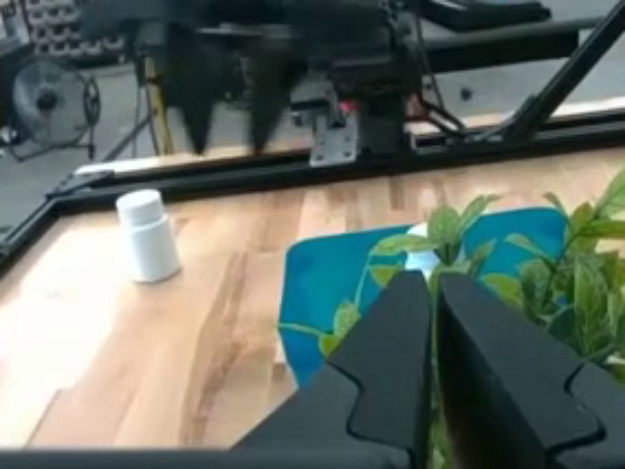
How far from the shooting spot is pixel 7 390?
528mm

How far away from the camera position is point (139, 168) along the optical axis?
88.5 cm

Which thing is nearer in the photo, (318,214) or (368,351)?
(368,351)

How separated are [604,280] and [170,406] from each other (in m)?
0.307

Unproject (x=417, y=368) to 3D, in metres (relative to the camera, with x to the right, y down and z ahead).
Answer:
(0.011, 0.014, 0.074)

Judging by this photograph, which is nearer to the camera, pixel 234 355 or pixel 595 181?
pixel 234 355

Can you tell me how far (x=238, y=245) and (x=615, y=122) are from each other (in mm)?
446

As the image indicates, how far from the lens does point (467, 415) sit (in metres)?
0.084

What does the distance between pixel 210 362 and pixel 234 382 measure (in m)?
0.035

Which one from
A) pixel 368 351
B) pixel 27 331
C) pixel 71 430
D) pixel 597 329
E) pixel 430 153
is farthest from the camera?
pixel 430 153

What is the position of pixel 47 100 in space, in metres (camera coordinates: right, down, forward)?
(-1.352, -0.693, 3.715)

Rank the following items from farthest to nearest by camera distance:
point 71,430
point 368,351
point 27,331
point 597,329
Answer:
point 27,331 > point 71,430 > point 597,329 > point 368,351

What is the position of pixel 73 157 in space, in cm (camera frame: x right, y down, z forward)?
(-117.5, -38.7, 360.4)

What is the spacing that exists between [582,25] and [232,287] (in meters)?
0.731

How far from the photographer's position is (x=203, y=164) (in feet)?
2.801

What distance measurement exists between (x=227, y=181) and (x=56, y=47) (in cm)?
324.2

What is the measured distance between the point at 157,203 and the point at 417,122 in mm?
325

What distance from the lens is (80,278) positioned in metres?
0.672

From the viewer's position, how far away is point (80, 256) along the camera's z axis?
711 mm

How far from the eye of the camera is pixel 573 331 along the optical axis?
23.6 cm

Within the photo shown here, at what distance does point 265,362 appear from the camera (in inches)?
19.95

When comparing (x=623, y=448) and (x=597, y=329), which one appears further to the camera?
(x=597, y=329)

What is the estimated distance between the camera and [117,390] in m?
0.505
